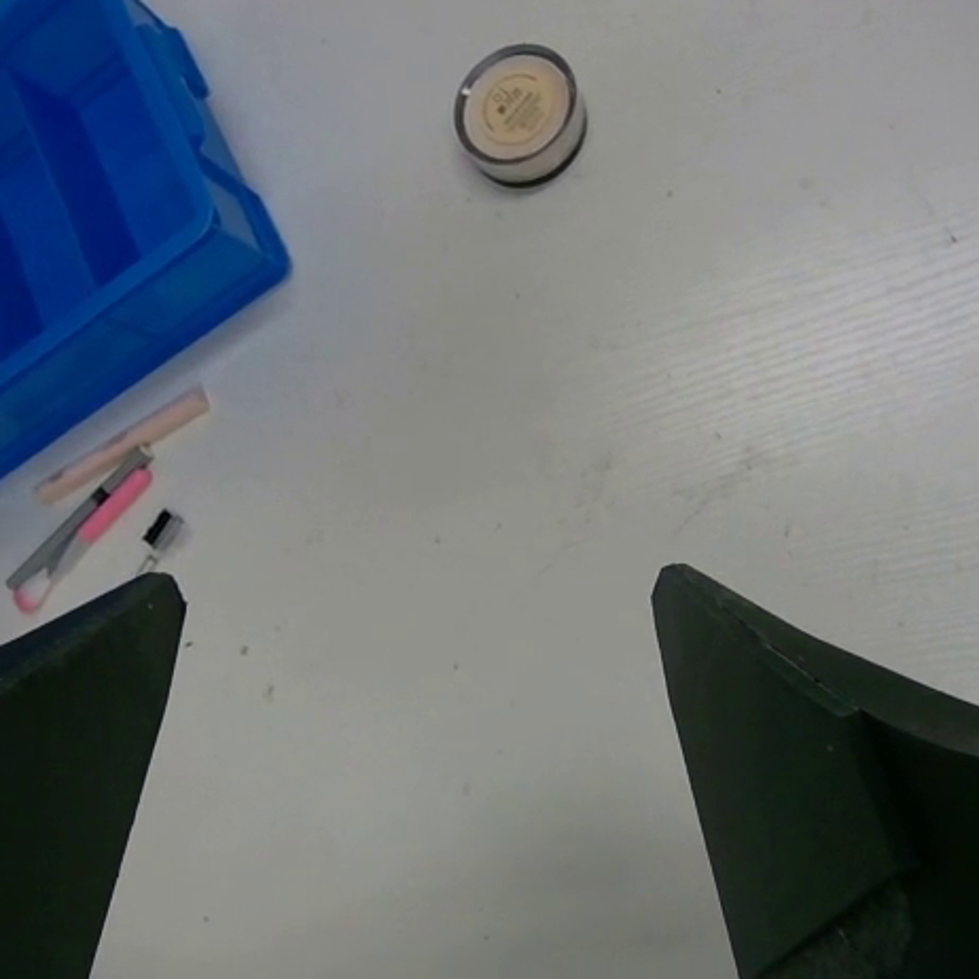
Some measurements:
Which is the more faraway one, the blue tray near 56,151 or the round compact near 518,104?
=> the blue tray
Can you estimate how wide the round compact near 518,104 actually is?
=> 60 millimeters
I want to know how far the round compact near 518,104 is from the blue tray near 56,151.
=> 274 millimeters
